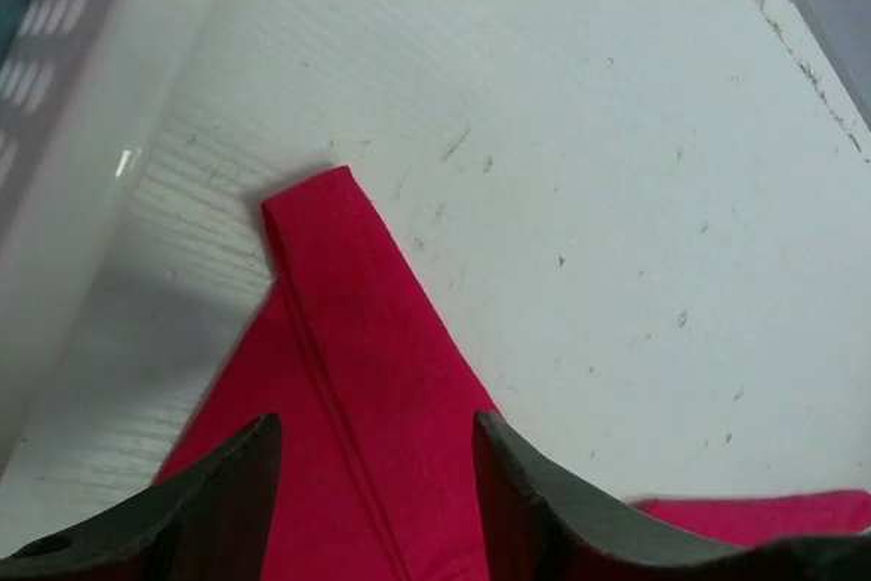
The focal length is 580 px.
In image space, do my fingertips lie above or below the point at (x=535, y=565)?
Above
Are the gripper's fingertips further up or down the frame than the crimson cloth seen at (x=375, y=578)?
Up
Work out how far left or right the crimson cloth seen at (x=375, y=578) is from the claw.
Left 0.5 cm
